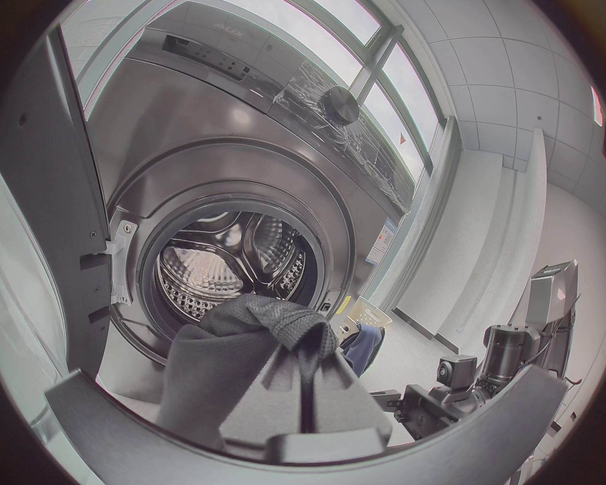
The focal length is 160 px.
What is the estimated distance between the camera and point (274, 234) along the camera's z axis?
0.558 metres

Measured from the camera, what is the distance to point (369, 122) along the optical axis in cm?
23.6

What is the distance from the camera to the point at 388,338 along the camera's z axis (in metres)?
1.310

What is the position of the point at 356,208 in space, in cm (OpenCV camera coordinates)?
(9.7, -6.0, 28.6)

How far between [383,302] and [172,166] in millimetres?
2096

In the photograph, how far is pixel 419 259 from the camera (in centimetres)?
181.7

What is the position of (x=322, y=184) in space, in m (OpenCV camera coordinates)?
(0.031, -0.088, 0.242)

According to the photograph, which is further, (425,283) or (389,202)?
(425,283)

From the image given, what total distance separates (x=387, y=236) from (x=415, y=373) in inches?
52.76

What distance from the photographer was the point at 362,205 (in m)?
0.289

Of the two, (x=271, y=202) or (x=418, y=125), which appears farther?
(x=418, y=125)

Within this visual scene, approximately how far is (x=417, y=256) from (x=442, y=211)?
0.720 metres

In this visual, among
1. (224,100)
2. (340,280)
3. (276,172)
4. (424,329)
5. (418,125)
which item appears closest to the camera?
(224,100)

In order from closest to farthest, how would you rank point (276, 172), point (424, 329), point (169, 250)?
point (276, 172)
point (169, 250)
point (424, 329)

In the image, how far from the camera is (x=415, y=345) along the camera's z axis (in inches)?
53.22

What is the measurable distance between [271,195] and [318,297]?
0.739 ft

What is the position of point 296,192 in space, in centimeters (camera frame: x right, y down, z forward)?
(-0.9, -7.2, 23.3)

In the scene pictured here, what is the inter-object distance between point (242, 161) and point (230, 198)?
49 mm

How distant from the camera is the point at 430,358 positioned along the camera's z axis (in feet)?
3.865

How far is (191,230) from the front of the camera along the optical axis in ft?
1.387

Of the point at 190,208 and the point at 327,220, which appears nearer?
the point at 190,208

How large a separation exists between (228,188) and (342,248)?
22.7cm

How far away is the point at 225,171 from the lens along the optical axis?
0.180 m
